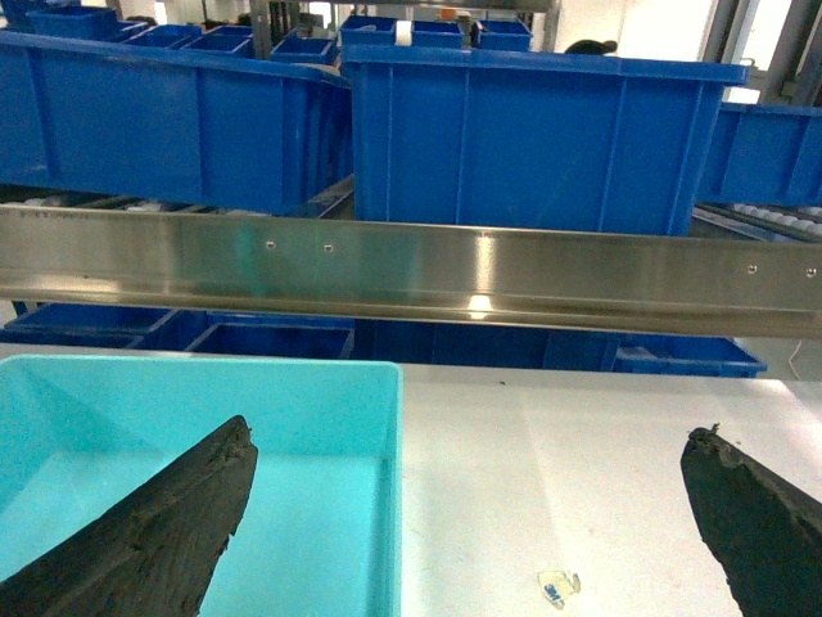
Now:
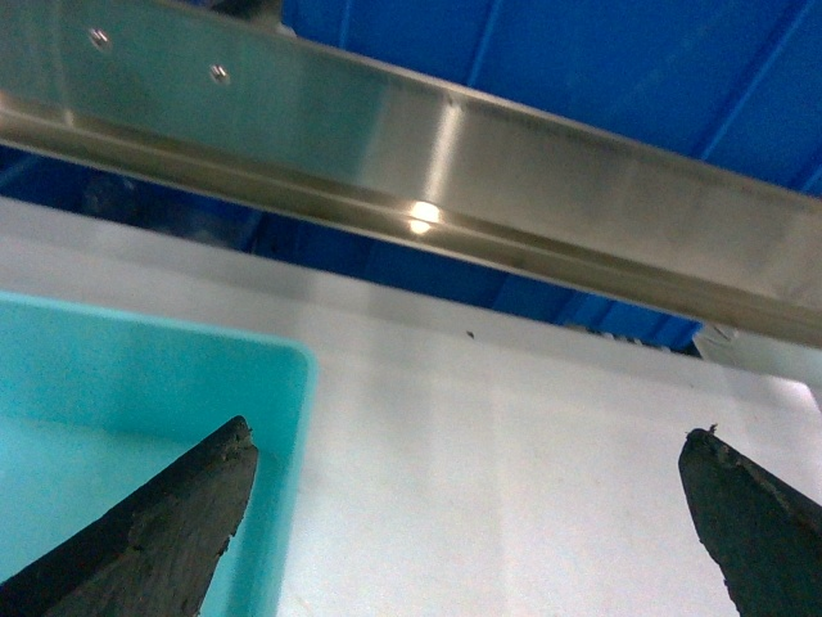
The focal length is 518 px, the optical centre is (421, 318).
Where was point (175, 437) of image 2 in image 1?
[325, 453]
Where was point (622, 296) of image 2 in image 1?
[591, 327]
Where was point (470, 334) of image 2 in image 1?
[502, 383]
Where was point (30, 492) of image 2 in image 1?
hidden
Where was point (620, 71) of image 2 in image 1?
[538, 198]
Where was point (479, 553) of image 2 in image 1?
[529, 497]
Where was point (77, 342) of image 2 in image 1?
[276, 387]
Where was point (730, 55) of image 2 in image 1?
[592, 178]
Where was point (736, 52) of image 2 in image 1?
[595, 175]
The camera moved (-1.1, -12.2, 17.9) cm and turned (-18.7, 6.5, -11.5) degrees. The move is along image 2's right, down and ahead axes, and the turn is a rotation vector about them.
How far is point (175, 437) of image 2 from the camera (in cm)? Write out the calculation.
Match in image 1: (325, 453)
Lens distortion: small
Corrected for the turn = (325, 453) rotated by (18.7, -6.5, 11.5) degrees = (257, 255)
Disparity in y = 255 - 437 = -182 px
Pixels from centre = 255 - 318 = -63 px
Depth = (focal length × move down - pixels from centre × move ahead) / disparity = (518 × (-12.2) - (-63) × 17.9) / (-182) = (-6319.6 - (-1127.7)) / (-182) = -5191.9 / (-182) = 28.5 cm
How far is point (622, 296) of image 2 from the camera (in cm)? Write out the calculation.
Match in image 1: (591, 327)
Lens distortion: small
Corrected for the turn = (591, 327) rotated by (18.7, -6.5, 11.5) degrees = (545, 185)
Disparity in y = 185 - 296 = -111 px
Pixels from centre = 185 - 318 = -133 px
Depth = (focal length × move down - pixels from centre × move ahead) / disparity = (518 × (-12.2) - (-133) × 17.9) / (-111) = (-6319.6 - (-2380.7)) / (-111) = -3938.9 / (-111) = 35.5 cm
